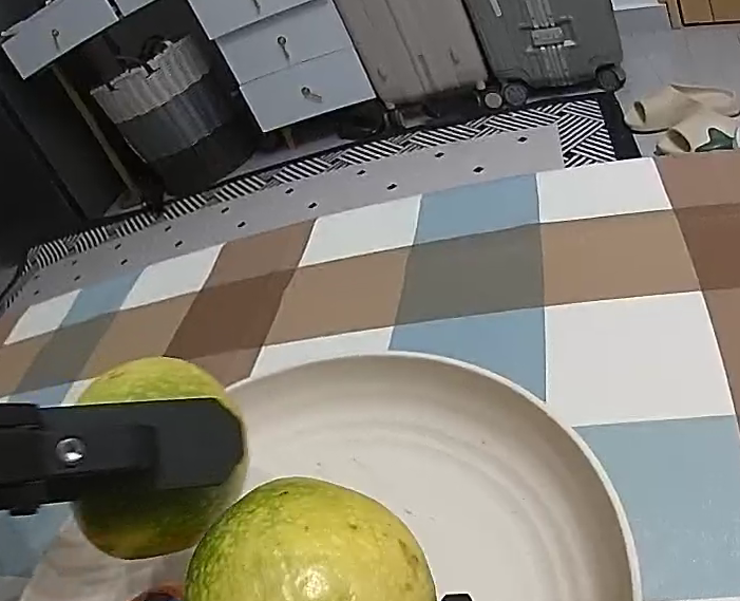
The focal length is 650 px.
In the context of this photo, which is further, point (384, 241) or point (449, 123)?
point (449, 123)

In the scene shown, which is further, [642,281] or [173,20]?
[173,20]

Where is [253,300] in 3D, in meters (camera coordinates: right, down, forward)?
(-0.060, -0.001, 0.336)

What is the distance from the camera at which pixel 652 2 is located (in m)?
1.76

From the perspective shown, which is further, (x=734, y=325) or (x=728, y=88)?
(x=728, y=88)

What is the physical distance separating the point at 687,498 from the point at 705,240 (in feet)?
0.43

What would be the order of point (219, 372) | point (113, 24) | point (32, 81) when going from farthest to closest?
point (32, 81)
point (113, 24)
point (219, 372)

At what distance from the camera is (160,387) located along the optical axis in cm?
14.5

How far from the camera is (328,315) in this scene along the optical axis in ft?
0.98

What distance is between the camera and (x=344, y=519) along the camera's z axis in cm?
10.3

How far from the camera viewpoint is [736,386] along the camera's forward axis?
19.0 centimetres

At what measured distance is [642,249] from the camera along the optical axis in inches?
10.28

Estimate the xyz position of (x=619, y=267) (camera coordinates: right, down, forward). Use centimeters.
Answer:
(10.3, -1.7, 25.6)

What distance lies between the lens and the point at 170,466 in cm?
12.4

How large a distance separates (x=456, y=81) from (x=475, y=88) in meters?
0.05

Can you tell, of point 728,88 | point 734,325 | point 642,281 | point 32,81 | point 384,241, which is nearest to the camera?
point 734,325

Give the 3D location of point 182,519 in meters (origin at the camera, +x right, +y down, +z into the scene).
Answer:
(-0.042, 0.048, 0.134)

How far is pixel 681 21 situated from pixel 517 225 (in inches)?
76.35

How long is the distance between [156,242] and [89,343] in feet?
4.50

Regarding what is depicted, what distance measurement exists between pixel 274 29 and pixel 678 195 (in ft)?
4.89

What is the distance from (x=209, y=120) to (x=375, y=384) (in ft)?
5.75

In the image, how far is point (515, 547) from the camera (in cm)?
16.5

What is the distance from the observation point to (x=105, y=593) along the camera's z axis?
195 millimetres
